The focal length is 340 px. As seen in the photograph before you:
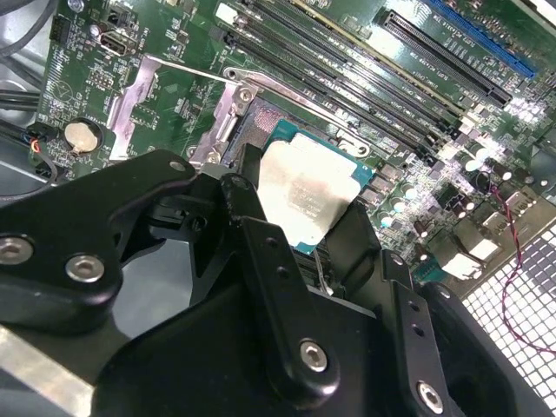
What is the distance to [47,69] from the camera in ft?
0.656

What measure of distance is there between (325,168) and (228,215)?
0.059 metres

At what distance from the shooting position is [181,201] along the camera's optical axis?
10.4cm

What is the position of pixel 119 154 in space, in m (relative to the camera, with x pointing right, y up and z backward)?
(-0.082, 0.027, -0.178)

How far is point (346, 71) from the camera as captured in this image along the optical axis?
0.198 metres

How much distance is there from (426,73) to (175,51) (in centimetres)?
14.6

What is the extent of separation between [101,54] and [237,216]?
0.163m

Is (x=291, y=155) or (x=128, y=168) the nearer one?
(x=128, y=168)

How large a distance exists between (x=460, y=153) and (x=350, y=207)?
12.5cm

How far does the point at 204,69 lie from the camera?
0.655 feet

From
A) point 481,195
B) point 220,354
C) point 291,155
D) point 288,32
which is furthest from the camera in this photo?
point 481,195

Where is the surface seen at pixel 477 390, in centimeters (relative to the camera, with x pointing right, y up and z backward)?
(5.2, -4.8, -8.8)

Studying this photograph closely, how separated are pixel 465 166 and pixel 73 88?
25.1 cm

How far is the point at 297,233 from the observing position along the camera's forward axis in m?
0.155

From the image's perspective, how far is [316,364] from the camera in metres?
0.061

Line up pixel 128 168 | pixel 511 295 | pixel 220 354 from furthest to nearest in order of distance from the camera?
pixel 511 295 → pixel 128 168 → pixel 220 354

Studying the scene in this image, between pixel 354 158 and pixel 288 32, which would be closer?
pixel 354 158

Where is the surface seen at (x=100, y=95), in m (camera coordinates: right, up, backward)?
(-0.107, 0.068, -0.208)

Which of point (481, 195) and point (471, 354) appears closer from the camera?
point (471, 354)

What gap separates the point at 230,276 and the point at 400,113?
0.552 feet

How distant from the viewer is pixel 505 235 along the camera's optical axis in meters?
0.235

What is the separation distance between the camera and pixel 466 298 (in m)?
0.244

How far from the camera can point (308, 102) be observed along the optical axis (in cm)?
20.8
